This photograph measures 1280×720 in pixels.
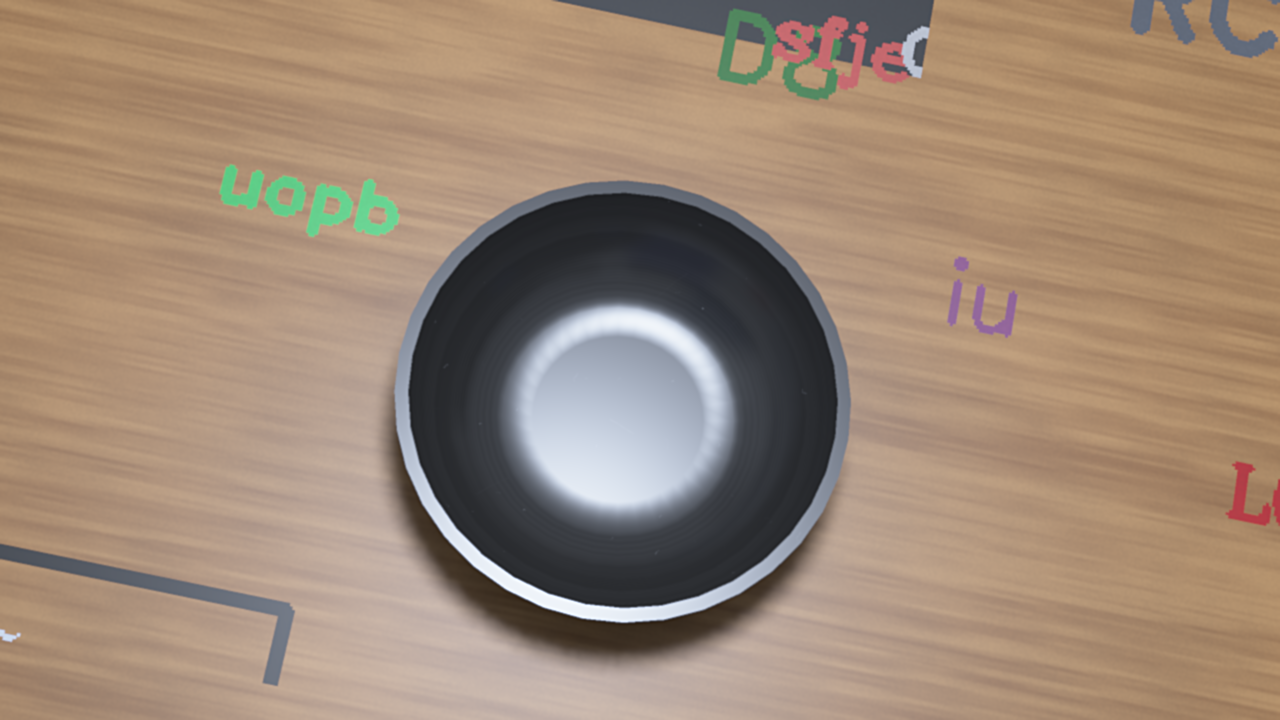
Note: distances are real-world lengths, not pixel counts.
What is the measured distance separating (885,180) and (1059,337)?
5.7 cm

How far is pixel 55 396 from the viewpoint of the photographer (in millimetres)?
646

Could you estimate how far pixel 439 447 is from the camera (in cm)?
63.6

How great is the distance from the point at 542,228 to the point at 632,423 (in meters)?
0.050

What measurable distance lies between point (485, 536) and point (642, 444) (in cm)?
4.5

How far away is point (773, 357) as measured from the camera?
652 millimetres

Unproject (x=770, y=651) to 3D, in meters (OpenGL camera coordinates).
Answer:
(0.030, -0.067, -0.642)

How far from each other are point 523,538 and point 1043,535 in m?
0.123

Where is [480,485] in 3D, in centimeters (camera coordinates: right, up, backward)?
(-3.7, -2.9, -64.0)

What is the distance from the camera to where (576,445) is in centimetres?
64.8

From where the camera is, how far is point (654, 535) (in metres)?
0.643

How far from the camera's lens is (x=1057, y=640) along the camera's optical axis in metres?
0.648

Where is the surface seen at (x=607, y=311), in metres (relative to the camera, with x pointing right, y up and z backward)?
(-0.008, 0.011, -0.658)

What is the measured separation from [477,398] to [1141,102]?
0.182 metres

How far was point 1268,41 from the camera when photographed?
2.280ft

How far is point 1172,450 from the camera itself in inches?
26.12

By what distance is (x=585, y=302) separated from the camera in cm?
65.7

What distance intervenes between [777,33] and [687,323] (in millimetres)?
80
